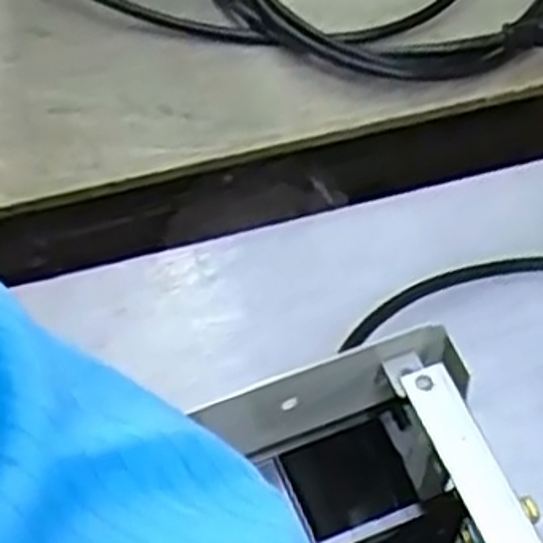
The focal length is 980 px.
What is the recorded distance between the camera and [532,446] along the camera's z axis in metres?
0.52

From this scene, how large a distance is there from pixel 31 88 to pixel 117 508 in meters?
0.52

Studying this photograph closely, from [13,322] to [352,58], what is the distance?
527 millimetres

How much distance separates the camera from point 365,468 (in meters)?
0.34

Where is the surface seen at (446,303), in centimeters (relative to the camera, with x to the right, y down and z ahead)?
(10.1, 1.8, 56.0)

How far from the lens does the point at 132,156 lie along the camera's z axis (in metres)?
0.62

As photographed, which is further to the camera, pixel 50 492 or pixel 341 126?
pixel 341 126

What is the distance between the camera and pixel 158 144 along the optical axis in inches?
24.62

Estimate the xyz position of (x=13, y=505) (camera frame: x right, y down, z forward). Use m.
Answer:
(-0.044, 0.040, 0.165)

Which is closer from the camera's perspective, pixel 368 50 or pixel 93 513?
pixel 93 513

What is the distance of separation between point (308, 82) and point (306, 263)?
0.445 feet

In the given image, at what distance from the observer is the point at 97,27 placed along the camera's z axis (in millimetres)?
688

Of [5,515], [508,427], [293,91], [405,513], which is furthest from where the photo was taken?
[293,91]

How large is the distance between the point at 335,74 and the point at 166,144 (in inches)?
5.09

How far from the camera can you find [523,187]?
0.61m

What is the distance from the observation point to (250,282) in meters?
0.58

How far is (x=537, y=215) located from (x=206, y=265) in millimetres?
204

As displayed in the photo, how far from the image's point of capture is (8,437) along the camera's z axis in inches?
6.72

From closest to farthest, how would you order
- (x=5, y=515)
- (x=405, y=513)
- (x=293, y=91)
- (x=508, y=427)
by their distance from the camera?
(x=5, y=515) < (x=405, y=513) < (x=508, y=427) < (x=293, y=91)

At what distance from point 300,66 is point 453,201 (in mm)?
145

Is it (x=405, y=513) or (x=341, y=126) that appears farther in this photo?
(x=341, y=126)

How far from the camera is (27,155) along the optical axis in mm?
646

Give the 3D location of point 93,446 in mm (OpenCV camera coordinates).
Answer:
(-32, 32, 177)
